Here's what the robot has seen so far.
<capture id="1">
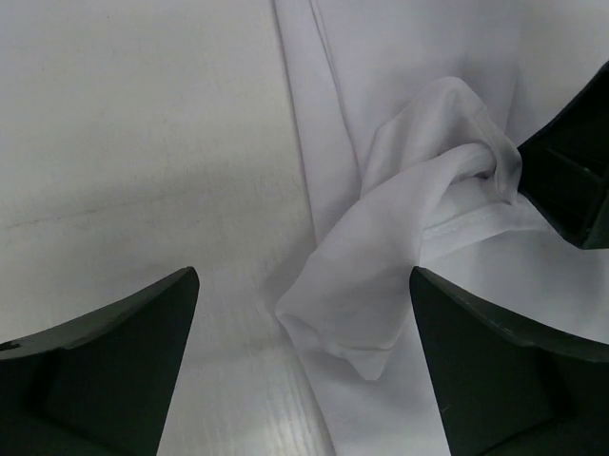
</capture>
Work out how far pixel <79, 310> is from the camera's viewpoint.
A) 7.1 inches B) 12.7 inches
A
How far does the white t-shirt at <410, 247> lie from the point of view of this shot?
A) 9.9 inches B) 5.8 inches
B
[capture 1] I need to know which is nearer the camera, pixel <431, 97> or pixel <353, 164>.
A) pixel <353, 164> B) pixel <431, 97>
B
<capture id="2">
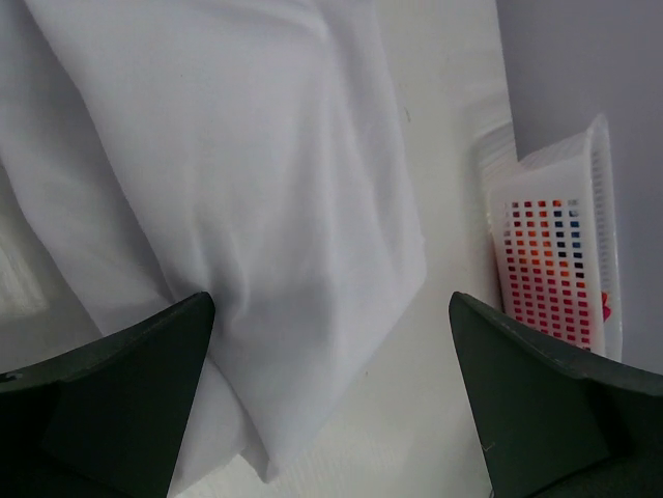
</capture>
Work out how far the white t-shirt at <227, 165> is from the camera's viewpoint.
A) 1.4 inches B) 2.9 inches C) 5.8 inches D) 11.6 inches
C
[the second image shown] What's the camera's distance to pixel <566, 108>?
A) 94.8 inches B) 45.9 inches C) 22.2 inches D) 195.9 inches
C
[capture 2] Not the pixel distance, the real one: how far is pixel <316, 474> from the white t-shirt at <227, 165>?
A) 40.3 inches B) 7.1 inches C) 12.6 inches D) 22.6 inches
B
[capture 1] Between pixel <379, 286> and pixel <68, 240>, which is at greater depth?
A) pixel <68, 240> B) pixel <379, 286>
A
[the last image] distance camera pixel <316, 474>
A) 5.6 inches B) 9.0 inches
B
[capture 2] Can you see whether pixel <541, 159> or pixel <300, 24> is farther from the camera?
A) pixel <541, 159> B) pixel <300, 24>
A
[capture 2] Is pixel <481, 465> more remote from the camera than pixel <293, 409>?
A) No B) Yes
B
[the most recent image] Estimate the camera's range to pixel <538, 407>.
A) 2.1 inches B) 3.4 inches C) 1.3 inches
B
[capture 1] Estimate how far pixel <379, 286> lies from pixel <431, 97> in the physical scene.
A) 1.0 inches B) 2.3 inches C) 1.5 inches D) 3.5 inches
D
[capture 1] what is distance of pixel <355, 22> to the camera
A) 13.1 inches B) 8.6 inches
B
